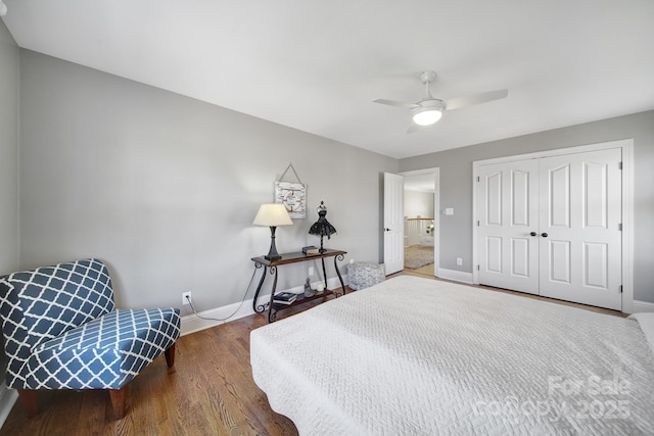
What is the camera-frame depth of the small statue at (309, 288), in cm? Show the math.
Opposite edges: (307, 277), (313, 295)
Physical size parallel to the image plane ~ 25.5 cm
Size in the image = sqrt((313 - 307)**2 + (295 - 277)**2) = 19 px
Focal length ~ 230 px
Depth = focal length * physical size / size in the image = 230 * 25.5 / 19 = 308.7 cm
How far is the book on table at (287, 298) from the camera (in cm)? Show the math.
Opposite edges: (273, 296), (297, 298)
Physical size parallel to the image plane ~ 27.2 cm
Size in the image = sqrt((297 - 273)**2 + (298 - 296)**2) = 24 px
Depth = focal length * physical size / size in the image = 230 * 27.2 / 24 = 260.7 cm
